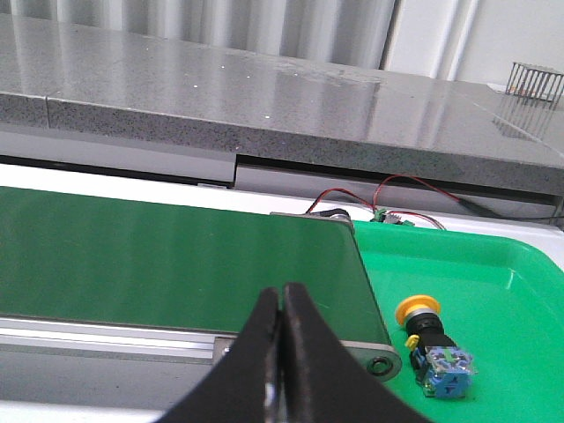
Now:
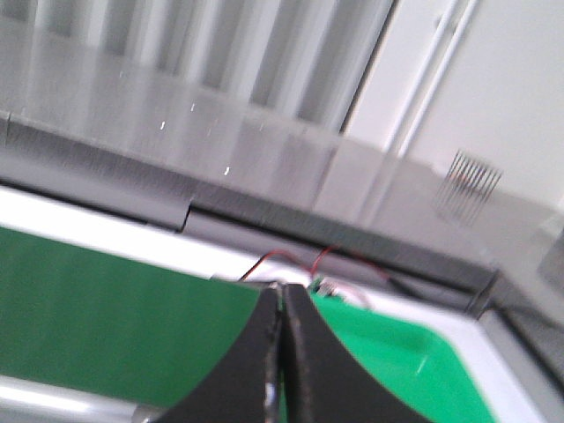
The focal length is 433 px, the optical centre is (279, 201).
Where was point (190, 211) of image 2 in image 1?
[238, 163]
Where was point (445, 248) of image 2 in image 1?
[518, 156]
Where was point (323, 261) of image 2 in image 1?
[384, 191]
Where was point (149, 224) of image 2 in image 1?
[200, 184]
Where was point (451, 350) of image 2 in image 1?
[543, 258]
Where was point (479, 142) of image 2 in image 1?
[537, 48]
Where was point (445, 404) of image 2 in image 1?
[544, 315]
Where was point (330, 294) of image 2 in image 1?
[397, 223]
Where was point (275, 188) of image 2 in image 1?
[320, 125]
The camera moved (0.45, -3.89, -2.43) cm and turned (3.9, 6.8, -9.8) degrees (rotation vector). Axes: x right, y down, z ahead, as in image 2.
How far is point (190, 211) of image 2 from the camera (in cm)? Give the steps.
In image 1: (238, 163)
Lens distortion: small
With the camera's turn undone = (238, 163) rotated by (-3.9, -6.8, 9.8) degrees = (191, 181)
Shift in y = 181 - 211 = -30 px
Pixels from centre = 181 - 201 = -20 px
Depth = (focal length × move down - pixels from centre × move ahead) / shift = (433 × (-3.89) - (-20) × (-2.43)) / (-30) = (-1684.37 - 48.6) / (-30) = -1732.97 / (-30) = 57.8 cm
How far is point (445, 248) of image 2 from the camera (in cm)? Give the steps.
In image 1: (518, 156)
Lens distortion: small
With the camera's turn undone = (518, 156) rotated by (-3.9, -6.8, 9.8) degrees = (456, 222)
Shift in y = 222 - 248 = -26 px
Pixels from centre = 222 - 201 = 21 px
Depth = (focal length × move down - pixels from centre × move ahead) / shift = (433 × (-3.89) - 21 × (-2.43)) / (-26) = (-1684.37 - (-51.03)) / (-26) = -1633.34 / (-26) = 62.8 cm
